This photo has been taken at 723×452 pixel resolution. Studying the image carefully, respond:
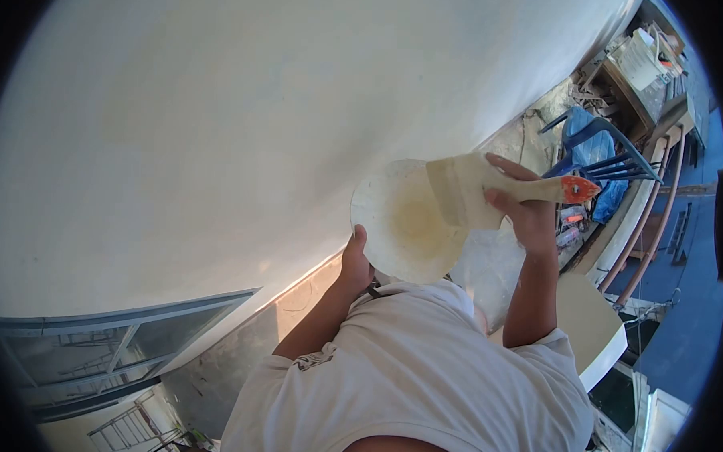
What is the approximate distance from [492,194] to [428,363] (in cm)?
19.3

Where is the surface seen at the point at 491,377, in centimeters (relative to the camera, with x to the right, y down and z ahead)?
(12.3, 14.4, 17.7)

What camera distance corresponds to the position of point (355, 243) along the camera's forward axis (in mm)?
409

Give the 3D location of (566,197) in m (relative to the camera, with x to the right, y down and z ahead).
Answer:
(0.208, -0.029, 0.185)

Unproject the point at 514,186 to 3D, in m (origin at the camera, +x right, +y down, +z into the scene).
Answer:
(0.167, -0.043, 0.230)

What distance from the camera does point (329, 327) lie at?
0.379 meters

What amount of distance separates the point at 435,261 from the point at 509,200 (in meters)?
0.216

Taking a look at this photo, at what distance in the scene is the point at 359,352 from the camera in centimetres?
26.2

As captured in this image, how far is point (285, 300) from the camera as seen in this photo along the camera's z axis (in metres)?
1.475

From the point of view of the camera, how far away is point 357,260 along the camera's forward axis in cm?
40.4

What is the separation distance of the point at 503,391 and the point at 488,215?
201 millimetres

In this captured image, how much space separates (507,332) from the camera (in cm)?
32.5

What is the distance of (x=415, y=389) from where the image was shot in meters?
0.183

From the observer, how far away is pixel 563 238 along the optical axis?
105.6 cm

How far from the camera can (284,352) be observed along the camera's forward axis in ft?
1.174
